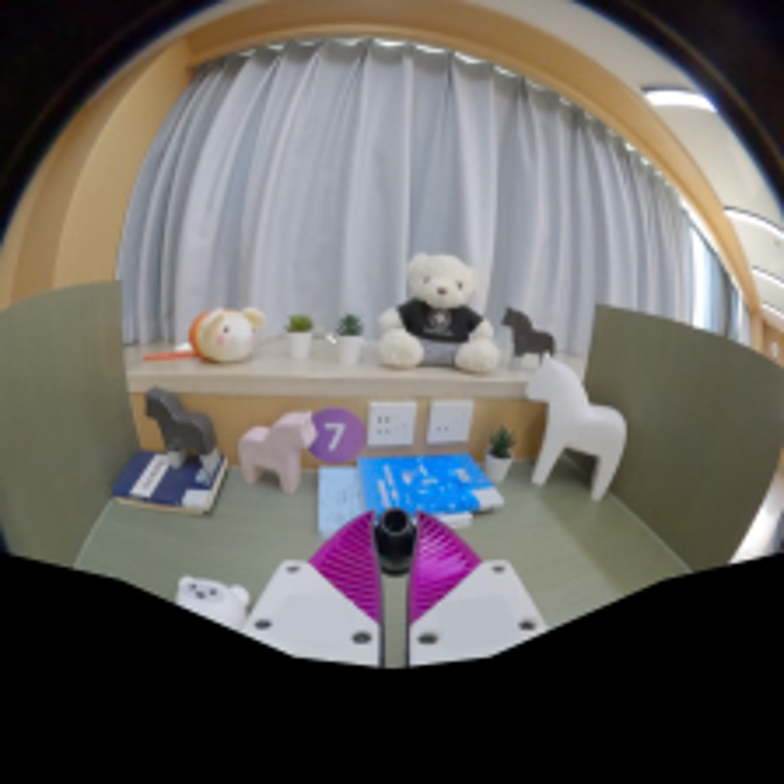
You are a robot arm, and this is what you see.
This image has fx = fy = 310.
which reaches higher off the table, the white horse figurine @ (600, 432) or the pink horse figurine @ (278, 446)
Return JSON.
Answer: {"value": "white horse figurine"}
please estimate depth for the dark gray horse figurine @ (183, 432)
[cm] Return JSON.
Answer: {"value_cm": 43.6}
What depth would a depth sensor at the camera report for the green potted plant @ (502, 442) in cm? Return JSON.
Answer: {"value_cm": 57.8}
